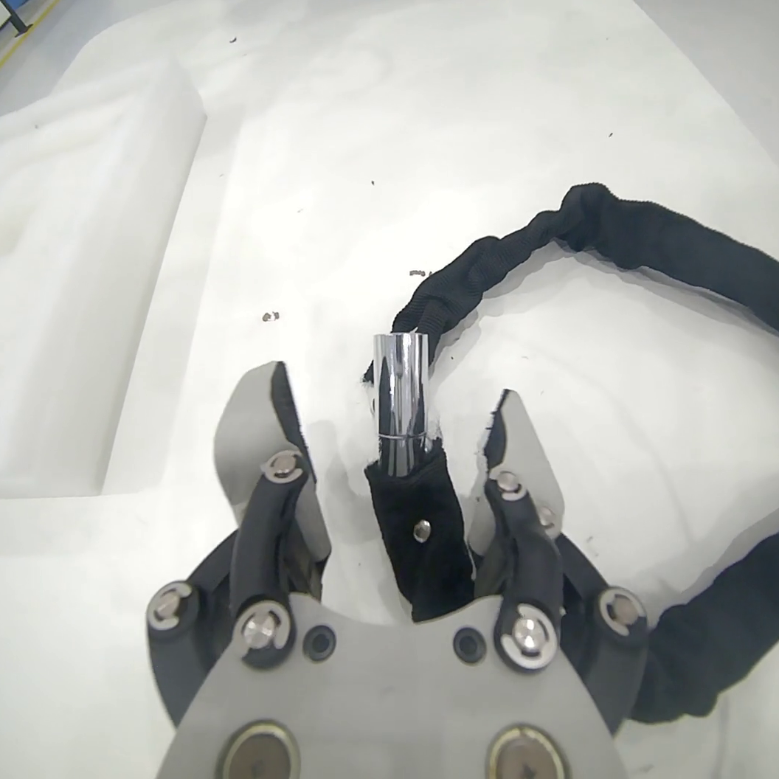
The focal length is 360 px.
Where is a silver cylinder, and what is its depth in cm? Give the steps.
Pixel: (403, 361)
Opposite edges: (400, 333), (404, 475)
Size in the image = √((404 - 400)² + (475 - 333)²) = 142 px
Actual size ≈ 4.6 cm
Depth = focal length × actual size / size in the image = 360 × 4.6 / 142 = 11.7 cm
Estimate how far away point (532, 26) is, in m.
0.255
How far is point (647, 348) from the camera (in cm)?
14.6
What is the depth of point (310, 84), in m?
0.264
